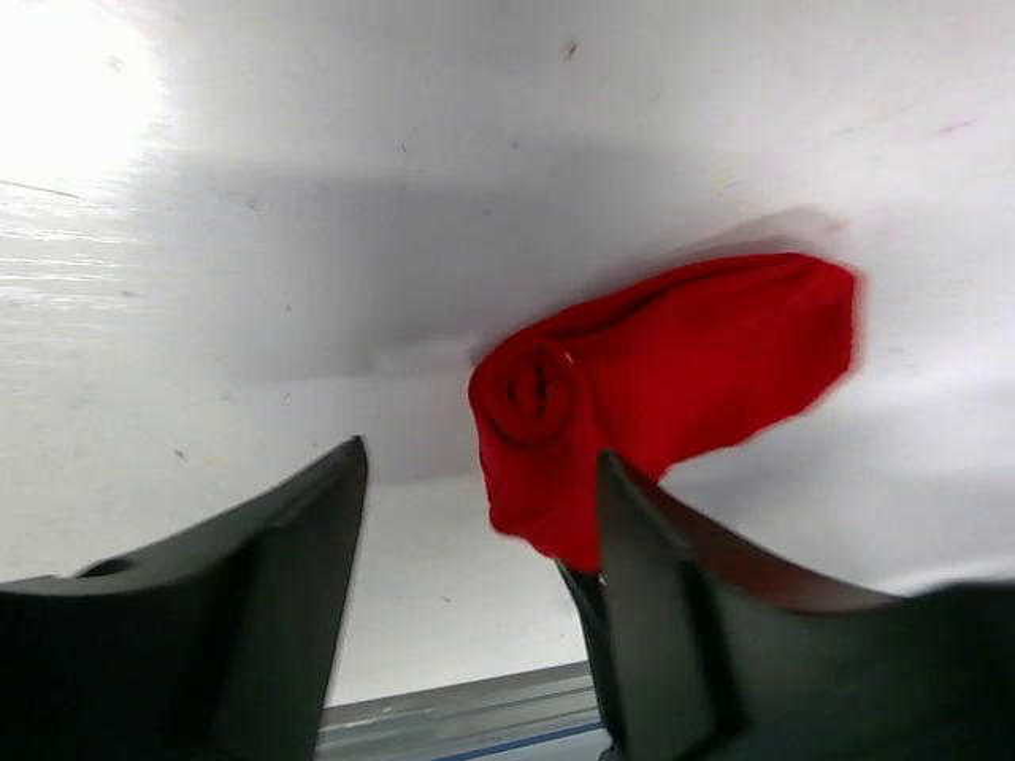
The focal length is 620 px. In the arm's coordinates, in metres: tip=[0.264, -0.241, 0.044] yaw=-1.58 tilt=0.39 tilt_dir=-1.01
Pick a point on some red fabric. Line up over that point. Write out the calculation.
Red fabric: at (663, 371)
Going straight down, the gripper lands at: (443, 368)
Offset right in the picture ≈ 0.066 m
Offset up in the picture ≈ -0.008 m
Picture right, in the arm's axes = (cos(yaw), sin(yaw)) = (cos(-1.58), sin(-1.58)) = (-0.009, -1.000)
Picture up, in the arm's axes = (-sin(yaw), cos(yaw)) = (1.000, -0.009)
Move = offset right × picture right + offset up × picture up = 0.066 × (-0.009, -1.000) + (-0.008) × (1.000, -0.009) = (-0.009, -0.066) m
Goal = tip + move = (0.264, -0.241) + (-0.009, -0.066) = (0.255, -0.307) m
Distance to move = √((-0.009)² + (-0.066)²) = 0.067 m
Lined up before the move (within 0.02 m)? 0.067 ≥ 0.02, so no
